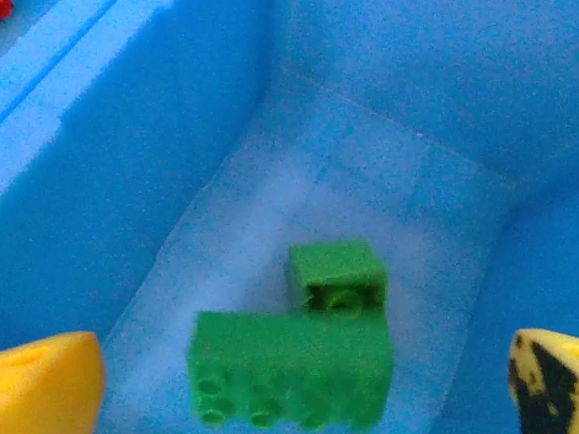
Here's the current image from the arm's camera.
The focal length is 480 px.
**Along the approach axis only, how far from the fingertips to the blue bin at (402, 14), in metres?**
0.114 metres

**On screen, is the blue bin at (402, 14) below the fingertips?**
no

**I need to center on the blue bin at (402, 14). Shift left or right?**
right

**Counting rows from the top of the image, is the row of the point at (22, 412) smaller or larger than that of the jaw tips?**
larger

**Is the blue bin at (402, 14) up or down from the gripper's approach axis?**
up

